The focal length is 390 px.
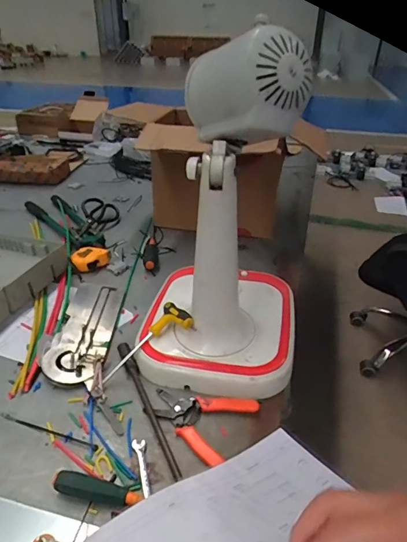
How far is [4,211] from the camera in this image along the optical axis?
1127 millimetres

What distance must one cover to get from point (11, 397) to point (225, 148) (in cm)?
46.4

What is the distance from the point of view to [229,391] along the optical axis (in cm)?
56.0

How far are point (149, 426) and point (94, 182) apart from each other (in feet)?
3.369

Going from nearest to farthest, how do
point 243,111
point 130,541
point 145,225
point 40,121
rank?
point 130,541
point 243,111
point 145,225
point 40,121

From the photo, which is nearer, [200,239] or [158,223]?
[200,239]

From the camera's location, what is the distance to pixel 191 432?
509mm

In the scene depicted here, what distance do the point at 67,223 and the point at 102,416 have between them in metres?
0.646

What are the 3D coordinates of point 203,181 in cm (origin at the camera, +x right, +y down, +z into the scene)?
(0.0, -11.4, 49.5)

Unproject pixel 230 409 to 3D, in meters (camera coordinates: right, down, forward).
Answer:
(0.038, 0.193, 0.539)

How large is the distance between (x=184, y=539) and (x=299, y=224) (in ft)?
2.710

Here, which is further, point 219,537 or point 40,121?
point 40,121

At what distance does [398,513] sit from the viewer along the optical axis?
0.266 metres

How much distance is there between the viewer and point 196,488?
41.8cm

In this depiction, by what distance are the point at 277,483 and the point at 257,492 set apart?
0.095 ft

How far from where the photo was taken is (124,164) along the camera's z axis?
148.5 cm

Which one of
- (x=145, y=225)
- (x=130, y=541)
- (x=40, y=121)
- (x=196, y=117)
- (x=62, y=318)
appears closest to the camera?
(x=130, y=541)

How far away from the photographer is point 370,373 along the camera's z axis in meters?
1.378

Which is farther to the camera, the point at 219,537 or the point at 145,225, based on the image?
the point at 145,225

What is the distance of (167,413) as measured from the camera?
0.537 metres

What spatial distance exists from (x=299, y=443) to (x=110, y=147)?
4.710 feet

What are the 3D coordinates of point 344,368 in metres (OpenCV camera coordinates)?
(0.524, 0.363, 1.438)

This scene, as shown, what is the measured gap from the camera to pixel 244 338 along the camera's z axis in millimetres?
581
